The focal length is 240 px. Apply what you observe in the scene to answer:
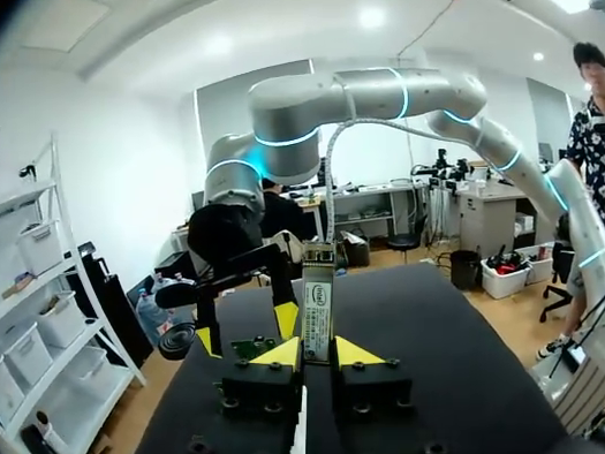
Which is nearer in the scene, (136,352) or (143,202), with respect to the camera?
(136,352)

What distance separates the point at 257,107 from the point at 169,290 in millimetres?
1354

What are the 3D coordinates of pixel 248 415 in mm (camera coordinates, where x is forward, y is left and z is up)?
(60, 19, -60)

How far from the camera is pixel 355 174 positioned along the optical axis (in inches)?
113.52

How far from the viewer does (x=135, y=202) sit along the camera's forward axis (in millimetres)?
2118

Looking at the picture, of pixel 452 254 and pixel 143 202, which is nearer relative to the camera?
pixel 452 254

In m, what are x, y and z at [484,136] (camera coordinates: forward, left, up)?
(0.410, -0.408, 0.219)

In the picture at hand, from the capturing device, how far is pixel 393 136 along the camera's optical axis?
2733mm

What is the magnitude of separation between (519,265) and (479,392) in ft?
5.82

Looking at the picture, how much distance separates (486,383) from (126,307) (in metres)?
2.07

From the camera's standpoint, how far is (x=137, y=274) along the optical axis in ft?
6.56

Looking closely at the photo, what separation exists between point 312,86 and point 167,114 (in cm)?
330.4

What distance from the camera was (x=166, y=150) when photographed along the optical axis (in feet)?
8.80

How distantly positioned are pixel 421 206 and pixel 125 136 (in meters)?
3.37

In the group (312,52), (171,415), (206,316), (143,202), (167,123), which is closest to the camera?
(206,316)

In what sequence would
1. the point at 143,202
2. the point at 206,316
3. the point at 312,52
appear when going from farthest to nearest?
the point at 312,52 > the point at 143,202 > the point at 206,316

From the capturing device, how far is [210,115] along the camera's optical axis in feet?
9.57

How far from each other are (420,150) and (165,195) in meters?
3.20

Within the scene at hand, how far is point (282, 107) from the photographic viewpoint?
0.970ft

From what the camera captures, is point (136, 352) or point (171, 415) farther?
point (136, 352)

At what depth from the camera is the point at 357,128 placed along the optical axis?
109.02 inches

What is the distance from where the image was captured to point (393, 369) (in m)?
0.07

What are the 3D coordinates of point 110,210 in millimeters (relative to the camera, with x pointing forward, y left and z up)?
(1757, 1821, 205)
